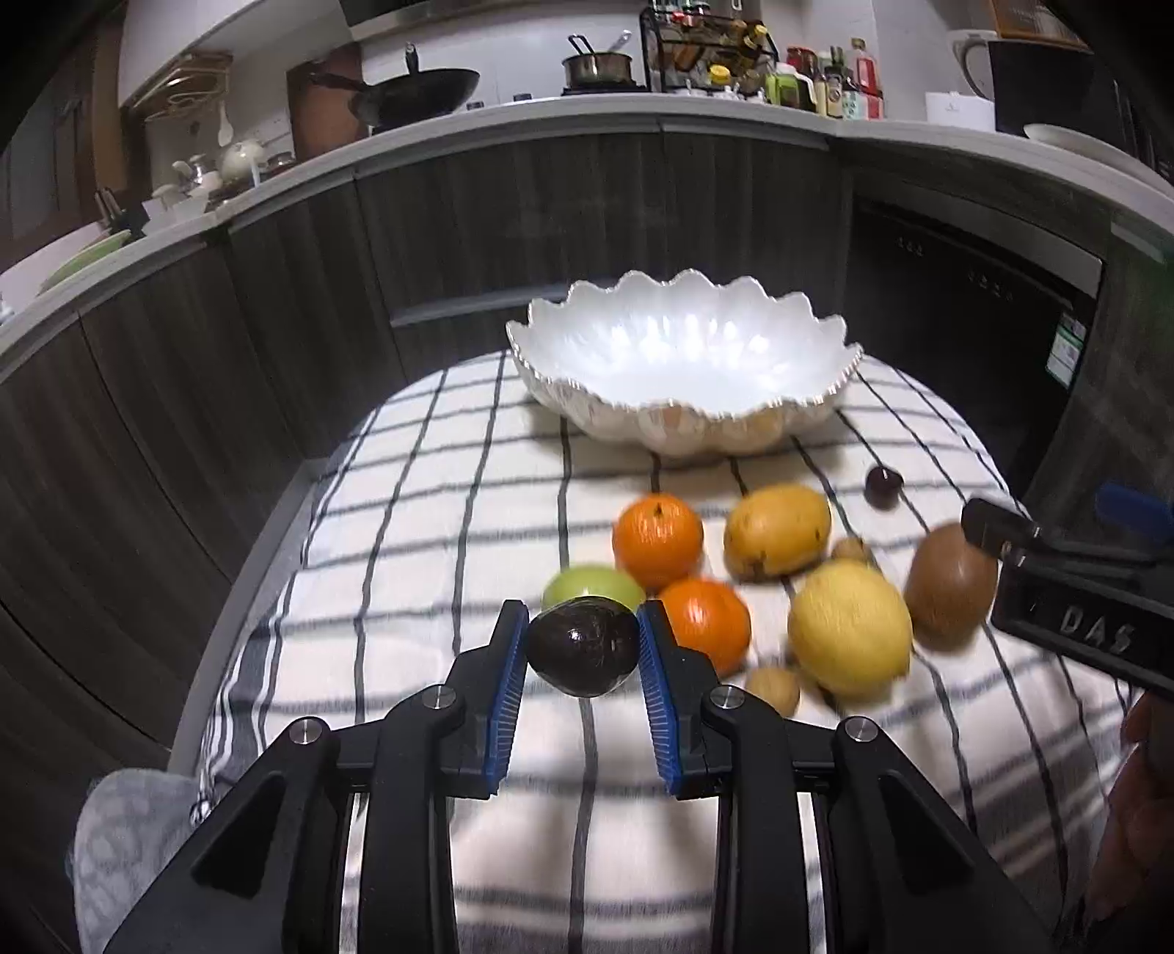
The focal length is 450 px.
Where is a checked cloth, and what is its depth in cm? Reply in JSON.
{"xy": [456, 500], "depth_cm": 30.0}
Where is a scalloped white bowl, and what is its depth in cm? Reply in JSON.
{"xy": [683, 360], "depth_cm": 41.7}
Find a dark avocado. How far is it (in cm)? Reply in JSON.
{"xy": [584, 646], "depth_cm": 10.2}
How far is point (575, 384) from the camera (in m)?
0.255
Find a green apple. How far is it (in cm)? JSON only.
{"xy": [588, 584], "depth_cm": 18.4}
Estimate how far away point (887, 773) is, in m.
0.048
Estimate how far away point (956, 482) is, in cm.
26.5
